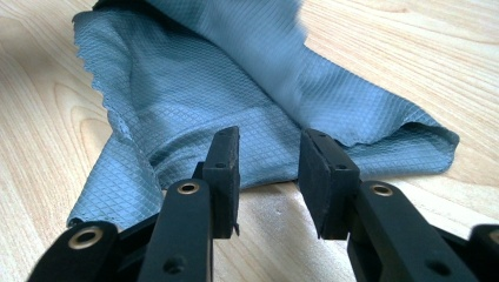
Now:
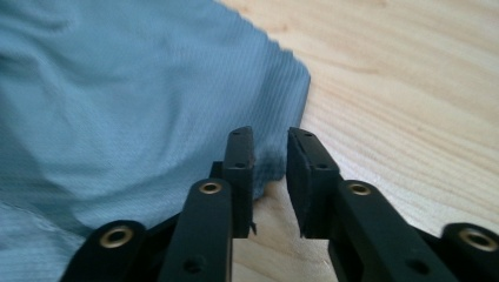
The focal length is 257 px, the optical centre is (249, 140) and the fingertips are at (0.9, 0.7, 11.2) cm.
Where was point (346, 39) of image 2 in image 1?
[466, 18]
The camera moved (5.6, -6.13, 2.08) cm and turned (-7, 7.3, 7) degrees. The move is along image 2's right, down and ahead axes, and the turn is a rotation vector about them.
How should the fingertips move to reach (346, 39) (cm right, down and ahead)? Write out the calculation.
Same point in image 1: (466, 18)
Lens distortion: small
With the camera's turn undone = (466, 18) rotated by (7, -7.3, -7) degrees = (411, -33)
Disparity in y = -33 - 39 = -72 px
Pixels from centre = -33 - 140 = -173 px
Depth = (focal length * move down - pixels from centre * move ahead) / disparity = (257 * (-6.13) - (-173) * 2.08) / (-72) = (-1575.41 - (-359.84)) / (-72) = -1215.57 / (-72) = 16.9 cm
Right of the camera = (x - centre x) * depth / focal length = (346 - 249) * 16.9 / 257 = 6.4 cm
Down from the camera = (y - centre y) * depth / focal length = (39 - 140) * 16.9 / 257 = -6.6 cm
From the fingertips = (right, down, depth) - fingertips = (6.4, -6.6, 16.9) - (0.9, 0.7, 11.2) = (5.5, -7.3, 5.7) cm
Between the fingers? no
